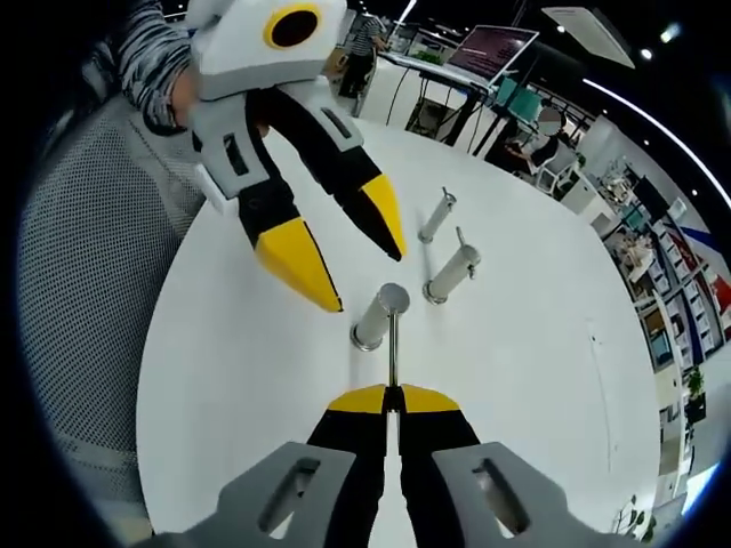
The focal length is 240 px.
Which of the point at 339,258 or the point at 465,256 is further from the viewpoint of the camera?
the point at 339,258

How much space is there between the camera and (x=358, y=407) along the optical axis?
8.4cm

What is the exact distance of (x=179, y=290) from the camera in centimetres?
15.1

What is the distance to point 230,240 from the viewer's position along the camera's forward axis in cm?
19.3

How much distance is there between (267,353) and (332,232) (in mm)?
133

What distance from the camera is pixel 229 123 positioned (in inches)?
3.17

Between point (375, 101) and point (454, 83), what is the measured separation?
145.4cm

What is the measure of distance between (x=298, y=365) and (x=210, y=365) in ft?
0.22

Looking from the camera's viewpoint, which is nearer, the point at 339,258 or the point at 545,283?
the point at 339,258

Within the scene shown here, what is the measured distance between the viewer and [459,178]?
406mm

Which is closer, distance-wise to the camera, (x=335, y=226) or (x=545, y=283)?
(x=335, y=226)

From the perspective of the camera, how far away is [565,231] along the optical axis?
50.2 cm

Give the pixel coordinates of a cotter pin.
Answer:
(391, 344)

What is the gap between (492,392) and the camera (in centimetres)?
18.9

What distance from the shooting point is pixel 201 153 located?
2.92 inches

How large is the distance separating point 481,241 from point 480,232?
2.1 centimetres

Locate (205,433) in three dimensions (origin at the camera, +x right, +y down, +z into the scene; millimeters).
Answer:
(-118, 103, 105)

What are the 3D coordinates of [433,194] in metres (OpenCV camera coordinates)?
(0.078, -0.126, 0.337)
